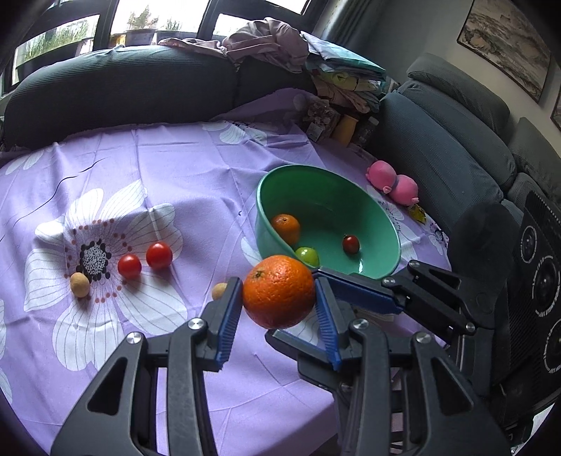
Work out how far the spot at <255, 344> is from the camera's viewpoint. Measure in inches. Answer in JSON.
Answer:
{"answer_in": 7.4}
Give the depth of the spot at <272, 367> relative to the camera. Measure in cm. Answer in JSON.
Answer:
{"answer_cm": 17.3}
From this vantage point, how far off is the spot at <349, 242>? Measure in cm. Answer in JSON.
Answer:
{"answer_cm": 32.3}
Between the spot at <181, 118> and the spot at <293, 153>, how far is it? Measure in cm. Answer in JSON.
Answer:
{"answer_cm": 32.1}
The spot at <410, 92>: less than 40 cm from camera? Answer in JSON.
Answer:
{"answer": false}
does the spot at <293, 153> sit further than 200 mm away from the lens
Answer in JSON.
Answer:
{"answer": true}
